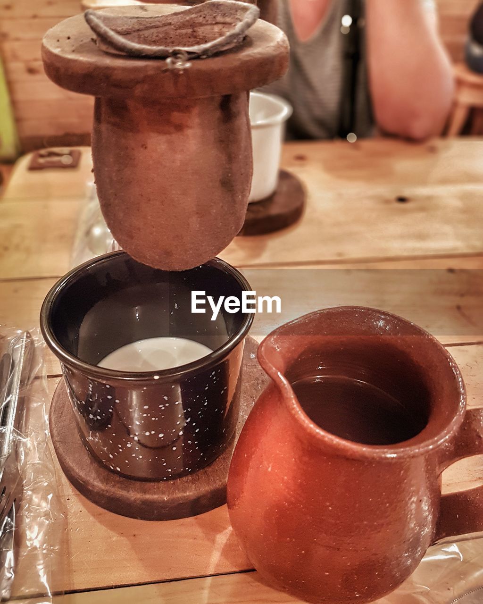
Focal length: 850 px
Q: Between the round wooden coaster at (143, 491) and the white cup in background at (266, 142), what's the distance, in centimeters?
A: 25.0
